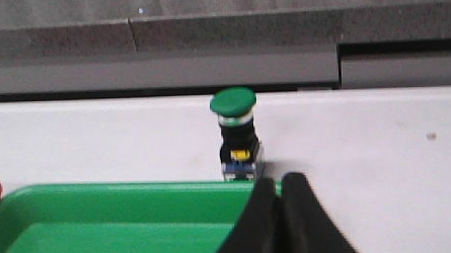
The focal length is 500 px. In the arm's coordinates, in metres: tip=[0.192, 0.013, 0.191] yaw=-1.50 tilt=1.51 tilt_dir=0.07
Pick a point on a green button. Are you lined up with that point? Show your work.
Green button: pixel (234, 101)
Where the gripper would land if it went straight down: below the picture
Error right in the picture ≈ -0.049 m
Error up in the picture ≈ 0.262 m
Picture right, in the arm's axes = (cos(yaw), sin(yaw)) = (cos(-1.50), sin(-1.50)) = (0.071, -0.997)
Picture up, in the arm's axes = (-sin(yaw), cos(yaw)) = (0.997, 0.071)
Move = error right × picture right + error up × picture up = -0.049 × (0.071, -0.997) + 0.262 × (0.997, 0.071) = (0.258, 0.067) m
New position = tip + move = (0.192, 0.013) + (0.258, 0.067) = (0.450, 0.080) m
Length of the move = √(0.258² + 0.067²) = 0.267 m
Lined up (within 0.02 m)? 0.267 ≥ 0.02, so no
